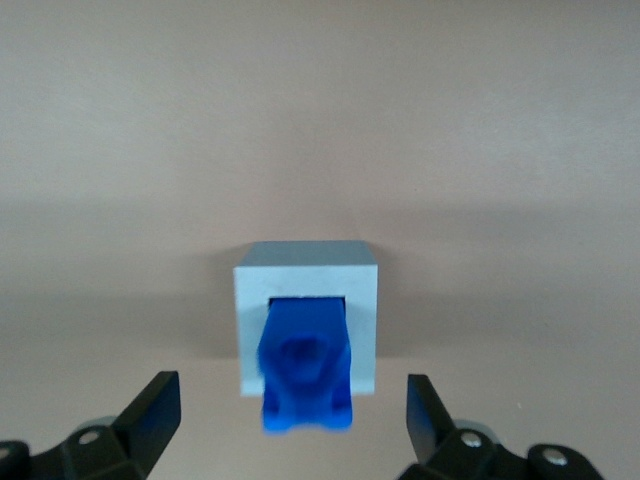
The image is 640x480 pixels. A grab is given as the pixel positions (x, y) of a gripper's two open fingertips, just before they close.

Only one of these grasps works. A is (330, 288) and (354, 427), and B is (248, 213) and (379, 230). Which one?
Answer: A

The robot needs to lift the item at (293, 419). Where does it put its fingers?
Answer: [[227, 349], [380, 359]]

